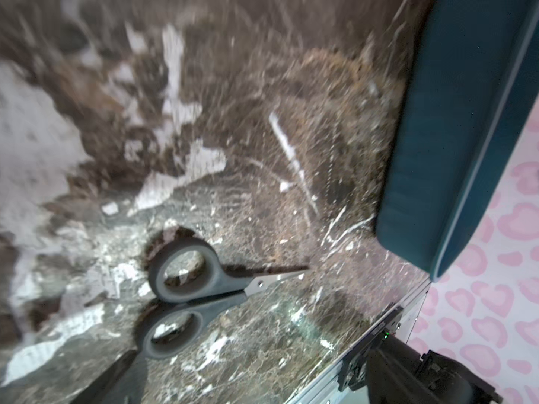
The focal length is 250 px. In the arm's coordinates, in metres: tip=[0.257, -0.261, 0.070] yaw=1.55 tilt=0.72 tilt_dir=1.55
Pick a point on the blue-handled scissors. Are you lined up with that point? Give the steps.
Blue-handled scissors: pixel (199, 300)
Where the gripper would land, going straight down: (189, 290)
Error right in the picture ≈ 0.006 m
Error up in the picture ≈ -0.010 m
Picture right, in the arm's axes = (cos(yaw), sin(yaw)) = (cos(1.55), sin(1.55)) = (0.021, 1.000)
Picture up, in the arm's axes = (-sin(yaw), cos(yaw)) = (-1.000, 0.021)
Move = error right × picture right + error up × picture up = 0.006 × (0.021, 1.000) + (-0.010) × (-1.000, 0.021) = (0.010, 0.006) m
Goal = tip + move = (0.257, -0.261) + (0.010, 0.006) = (0.267, -0.255) m
Length of the move = √(0.010² + 0.006²) = 0.012 m
Lined up (within 0.02 m)? 0.012 < 0.02, so yes
